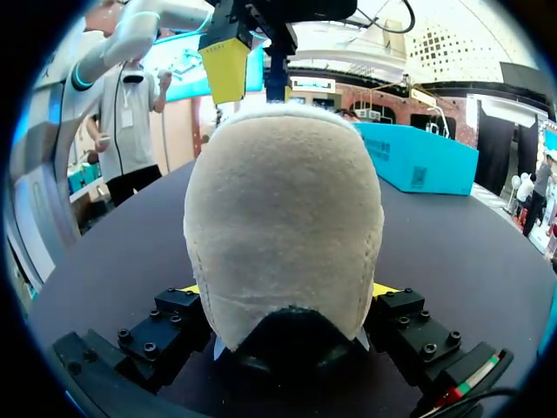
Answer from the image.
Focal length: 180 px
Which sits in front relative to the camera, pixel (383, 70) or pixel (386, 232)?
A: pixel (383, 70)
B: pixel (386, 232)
B: pixel (386, 232)
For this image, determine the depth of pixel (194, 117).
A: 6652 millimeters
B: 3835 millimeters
B: 3835 millimeters
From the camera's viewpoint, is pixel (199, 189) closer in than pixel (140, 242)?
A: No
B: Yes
B: Yes
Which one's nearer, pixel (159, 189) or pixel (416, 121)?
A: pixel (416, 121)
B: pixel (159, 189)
B: pixel (159, 189)
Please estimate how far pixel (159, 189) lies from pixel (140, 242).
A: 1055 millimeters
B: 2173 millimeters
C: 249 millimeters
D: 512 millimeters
C: 249 millimeters
